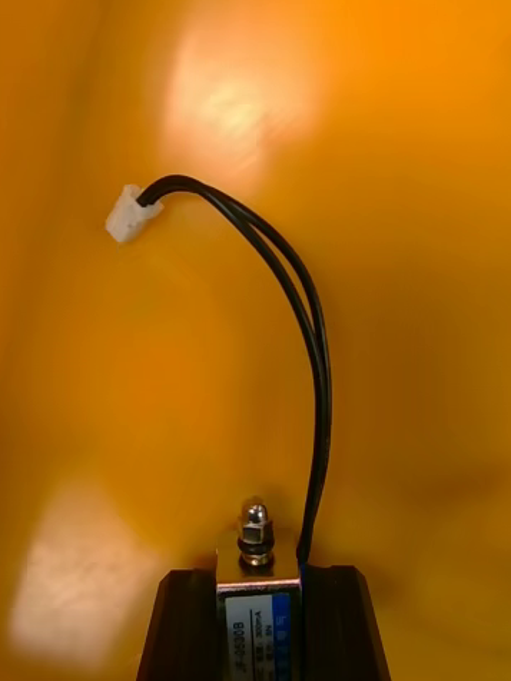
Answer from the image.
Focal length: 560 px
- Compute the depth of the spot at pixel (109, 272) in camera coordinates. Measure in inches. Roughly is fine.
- 4 in
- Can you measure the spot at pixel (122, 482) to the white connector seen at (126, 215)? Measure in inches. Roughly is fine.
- 2 in
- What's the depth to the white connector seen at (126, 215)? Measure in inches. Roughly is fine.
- 4 in
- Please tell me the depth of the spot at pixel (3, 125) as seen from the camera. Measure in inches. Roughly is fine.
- 3 in
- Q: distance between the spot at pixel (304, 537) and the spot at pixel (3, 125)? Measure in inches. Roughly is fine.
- 3 in
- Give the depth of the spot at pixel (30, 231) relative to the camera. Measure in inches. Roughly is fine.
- 4 in
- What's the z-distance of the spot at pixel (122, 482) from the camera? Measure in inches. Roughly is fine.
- 4 in
